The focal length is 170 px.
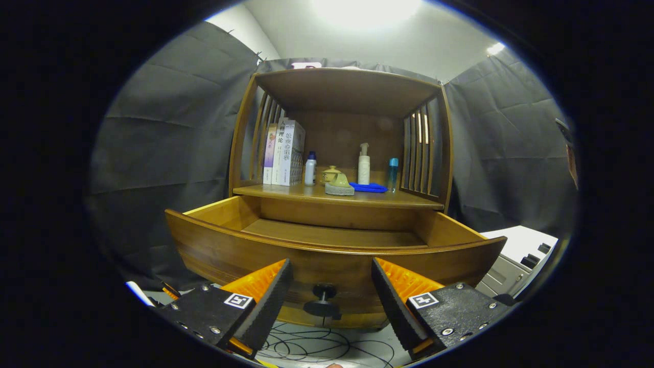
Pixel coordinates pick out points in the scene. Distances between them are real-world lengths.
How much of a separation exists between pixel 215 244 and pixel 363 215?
0.387m

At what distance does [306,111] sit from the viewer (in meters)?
0.652

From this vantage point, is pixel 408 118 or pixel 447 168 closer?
pixel 447 168

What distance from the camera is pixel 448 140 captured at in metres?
0.319

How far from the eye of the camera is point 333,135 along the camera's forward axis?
2.222ft

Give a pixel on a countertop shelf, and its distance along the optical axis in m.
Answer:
(409, 201), 0.384 m

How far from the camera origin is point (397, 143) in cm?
66.8

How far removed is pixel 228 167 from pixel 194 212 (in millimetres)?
836

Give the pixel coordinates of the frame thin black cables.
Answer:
(317, 348)

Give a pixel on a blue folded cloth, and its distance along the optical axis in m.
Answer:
[369,187], 0.534 m

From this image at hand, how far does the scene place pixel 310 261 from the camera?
0.472 feet

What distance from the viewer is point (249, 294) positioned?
0.080 metres

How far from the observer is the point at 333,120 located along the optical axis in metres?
0.668

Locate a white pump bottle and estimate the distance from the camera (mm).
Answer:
[364, 164], 603 mm

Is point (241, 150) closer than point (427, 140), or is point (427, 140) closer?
point (241, 150)

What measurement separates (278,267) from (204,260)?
5.16 inches

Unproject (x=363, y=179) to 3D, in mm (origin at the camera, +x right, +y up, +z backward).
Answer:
(114, 47, -606)

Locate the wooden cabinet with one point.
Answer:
(342,97)

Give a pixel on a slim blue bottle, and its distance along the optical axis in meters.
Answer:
(392, 174), 0.595 meters

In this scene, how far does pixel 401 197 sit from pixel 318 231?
0.862ft

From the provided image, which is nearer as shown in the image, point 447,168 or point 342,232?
point 447,168

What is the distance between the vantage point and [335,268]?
143 millimetres

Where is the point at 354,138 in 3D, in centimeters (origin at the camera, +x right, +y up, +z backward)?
(9.5, 25.5, -67.5)
